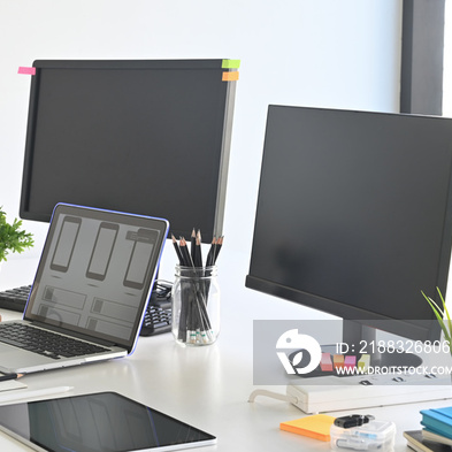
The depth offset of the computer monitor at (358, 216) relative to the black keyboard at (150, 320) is -0.30m.
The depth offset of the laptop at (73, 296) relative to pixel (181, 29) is -1.07m.
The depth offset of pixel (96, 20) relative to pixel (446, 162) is 1.28m.
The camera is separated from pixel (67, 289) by 2.17m.
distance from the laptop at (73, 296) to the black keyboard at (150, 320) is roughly 0.16m
